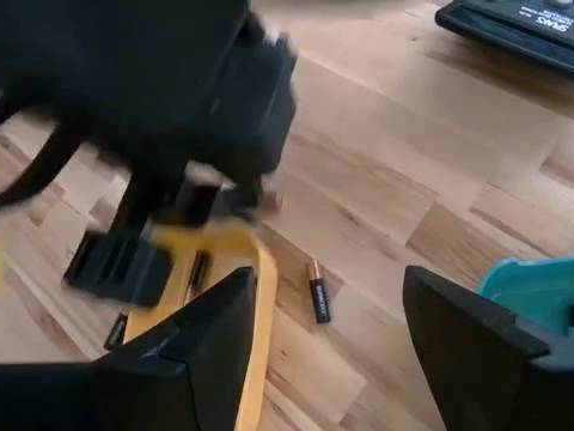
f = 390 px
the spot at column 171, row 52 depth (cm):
10.0
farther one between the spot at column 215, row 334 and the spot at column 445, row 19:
spot at column 445, row 19
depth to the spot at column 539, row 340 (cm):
6.2
